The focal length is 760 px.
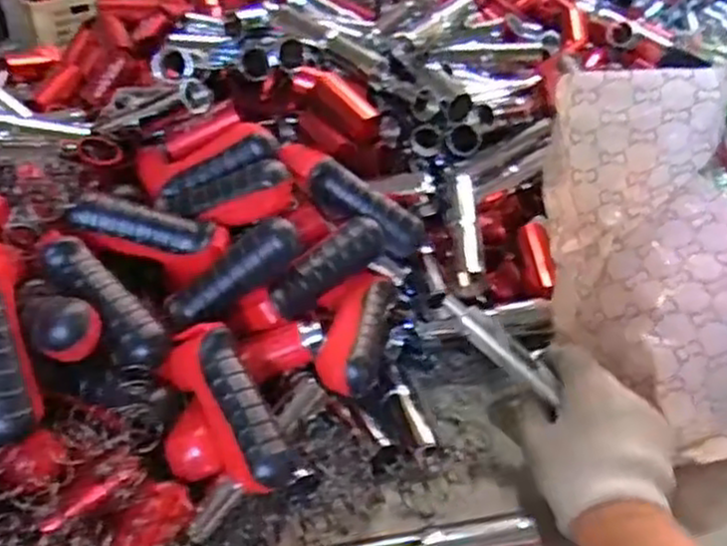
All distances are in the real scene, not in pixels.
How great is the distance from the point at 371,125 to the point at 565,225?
7.35 inches

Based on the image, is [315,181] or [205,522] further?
[315,181]

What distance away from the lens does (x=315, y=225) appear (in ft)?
1.871

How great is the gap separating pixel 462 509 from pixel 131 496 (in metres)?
0.208

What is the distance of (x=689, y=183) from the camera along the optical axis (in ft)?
1.748

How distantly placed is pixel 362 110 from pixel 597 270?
24.2 centimetres

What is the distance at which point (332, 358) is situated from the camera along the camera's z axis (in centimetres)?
51.0

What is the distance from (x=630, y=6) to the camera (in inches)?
52.13

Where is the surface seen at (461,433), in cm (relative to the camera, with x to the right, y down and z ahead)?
(7.0, 11.5, 54.2)

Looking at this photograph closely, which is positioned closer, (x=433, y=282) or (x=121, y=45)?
(x=433, y=282)

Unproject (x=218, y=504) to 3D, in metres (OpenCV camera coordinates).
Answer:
(-0.093, 0.149, 0.489)

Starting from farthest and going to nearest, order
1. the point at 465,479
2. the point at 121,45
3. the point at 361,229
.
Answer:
1. the point at 121,45
2. the point at 361,229
3. the point at 465,479

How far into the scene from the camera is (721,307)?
47.7 centimetres

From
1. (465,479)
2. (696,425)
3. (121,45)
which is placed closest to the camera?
(696,425)

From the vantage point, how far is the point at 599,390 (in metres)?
0.450

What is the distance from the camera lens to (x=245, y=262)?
0.519 m

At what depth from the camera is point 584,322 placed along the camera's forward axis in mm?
536

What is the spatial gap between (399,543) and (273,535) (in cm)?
8.4

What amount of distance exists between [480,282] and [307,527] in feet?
0.721

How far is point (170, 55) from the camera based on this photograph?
23.51 inches

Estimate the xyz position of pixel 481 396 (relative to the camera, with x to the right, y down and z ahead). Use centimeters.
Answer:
(8.9, 9.3, 57.6)

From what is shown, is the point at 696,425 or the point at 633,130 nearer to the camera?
the point at 696,425

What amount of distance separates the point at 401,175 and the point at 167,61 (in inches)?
8.31
